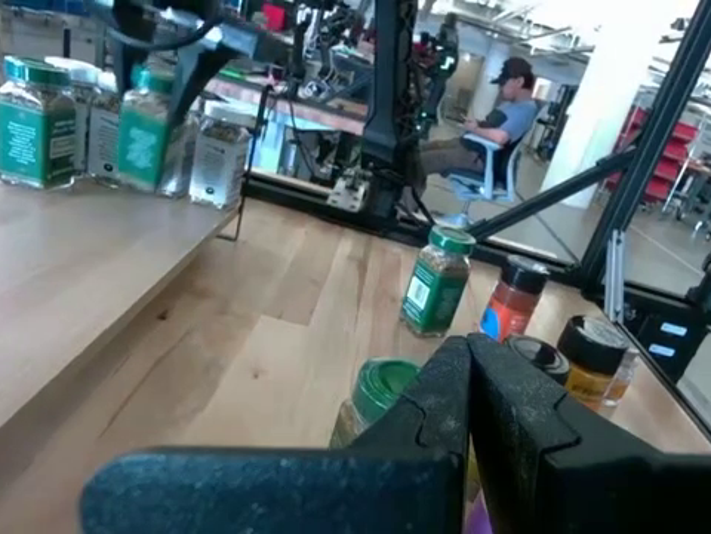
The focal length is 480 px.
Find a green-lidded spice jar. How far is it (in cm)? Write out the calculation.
Pixel: (34, 95)
Endpoints: (37, 60), (37, 187)
Apparent size = 187 - 60 = 127 px
Physical size ≈ 10.7 cm
Distance from the camera = focal length · physical size / apparent size = 480 · 10.7 / 127 = 40.4 cm
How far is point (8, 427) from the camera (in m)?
0.216
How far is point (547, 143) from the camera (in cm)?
454.8
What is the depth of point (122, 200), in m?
0.464
